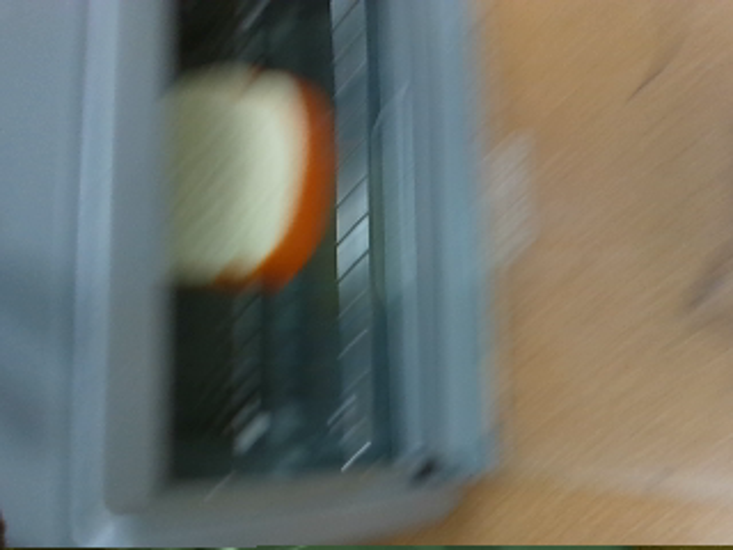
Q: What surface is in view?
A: A light brown, wood-look surface
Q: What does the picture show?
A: A blurry view of a pale object with an orange edge inside a grey, oven-like appliance.
Q: Report the depth value at the toast at pixel (x=241, y=173).
A: ~12.5 inches
Q: What's the z-distance of the rack at pixel (x=344, y=253) from the camera?
A: ~12.7 inches
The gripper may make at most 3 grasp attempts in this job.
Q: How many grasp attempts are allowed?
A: At most 3 grasp attempts are allowed.
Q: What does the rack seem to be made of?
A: Metal wire
Q: Which is the more faraway one, the point at (x=67, y=147) or the point at (x=211, y=108)?
A: the point at (x=211, y=108)
